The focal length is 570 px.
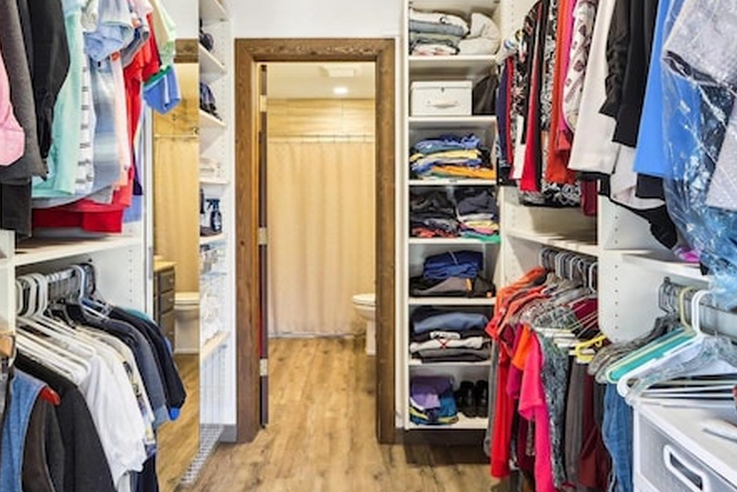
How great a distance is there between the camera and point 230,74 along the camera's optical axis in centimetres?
286

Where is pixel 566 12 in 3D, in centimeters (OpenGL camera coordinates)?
(52, 62, -149)

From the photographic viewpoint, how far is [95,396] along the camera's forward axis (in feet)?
4.35

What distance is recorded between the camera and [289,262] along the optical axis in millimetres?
4967

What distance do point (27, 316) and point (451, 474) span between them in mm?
1955

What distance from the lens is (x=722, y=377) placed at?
1267mm

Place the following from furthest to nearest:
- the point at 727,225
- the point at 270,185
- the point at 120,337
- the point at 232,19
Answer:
1. the point at 270,185
2. the point at 232,19
3. the point at 120,337
4. the point at 727,225

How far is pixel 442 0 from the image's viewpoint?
264cm

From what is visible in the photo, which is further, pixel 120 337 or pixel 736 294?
pixel 120 337

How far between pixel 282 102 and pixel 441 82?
2.54m

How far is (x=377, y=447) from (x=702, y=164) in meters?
2.36

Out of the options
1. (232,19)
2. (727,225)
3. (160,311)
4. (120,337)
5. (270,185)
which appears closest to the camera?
(727,225)

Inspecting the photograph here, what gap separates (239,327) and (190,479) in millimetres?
736

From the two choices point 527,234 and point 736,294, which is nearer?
point 736,294

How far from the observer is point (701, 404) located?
47.7 inches

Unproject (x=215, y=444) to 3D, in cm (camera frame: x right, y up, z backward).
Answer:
(-78, -100, -296)

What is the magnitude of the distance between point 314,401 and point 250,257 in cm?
110

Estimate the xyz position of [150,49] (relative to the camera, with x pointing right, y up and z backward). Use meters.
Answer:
(-0.58, 0.53, -1.48)

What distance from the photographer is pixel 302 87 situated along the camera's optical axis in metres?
4.62

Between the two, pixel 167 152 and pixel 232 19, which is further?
pixel 232 19

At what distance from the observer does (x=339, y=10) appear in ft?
9.48

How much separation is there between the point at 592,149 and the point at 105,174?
3.50ft

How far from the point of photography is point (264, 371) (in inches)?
123
